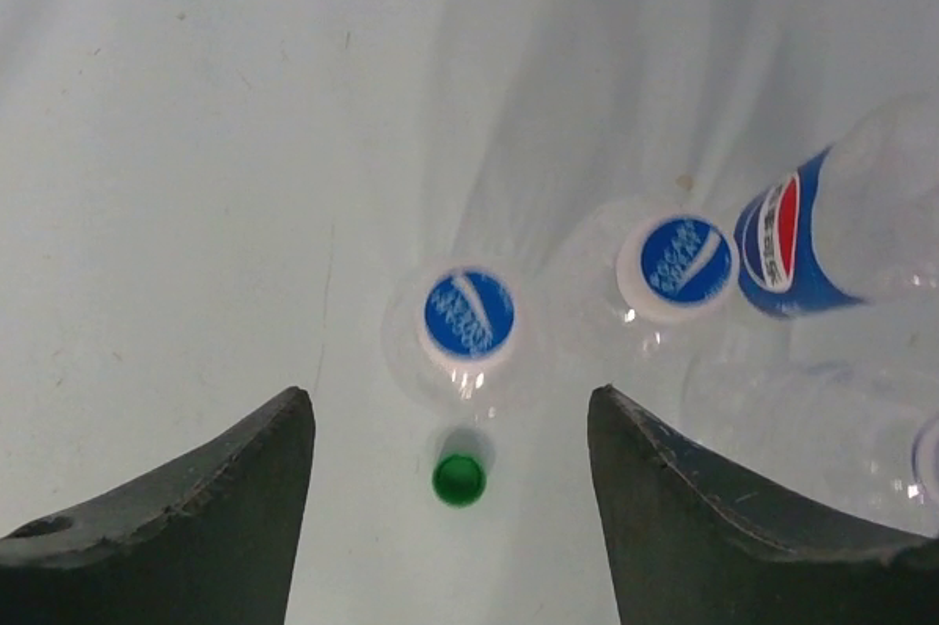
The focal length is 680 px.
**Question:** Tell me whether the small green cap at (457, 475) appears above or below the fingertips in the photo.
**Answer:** below

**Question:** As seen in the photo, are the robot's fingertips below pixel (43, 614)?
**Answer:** no

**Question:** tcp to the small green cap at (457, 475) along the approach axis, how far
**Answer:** 9.5cm

